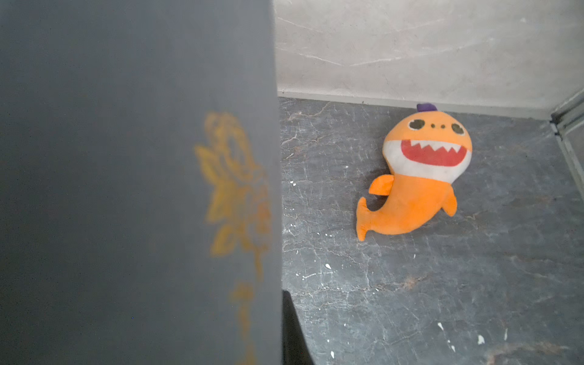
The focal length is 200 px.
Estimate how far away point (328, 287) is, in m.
0.31
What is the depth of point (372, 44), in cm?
39.2
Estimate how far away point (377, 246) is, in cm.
33.3
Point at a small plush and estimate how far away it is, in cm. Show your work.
Pixel: (426, 145)
Endpoints: (395, 234), (446, 114)
Size in the image = √((446 - 395)² + (234 - 114)²) = 130 px
Physical size ≈ 19.4 cm
Distance from the camera = focal length × physical size / size in the image = 200 × 19.4 / 130 = 29.8 cm
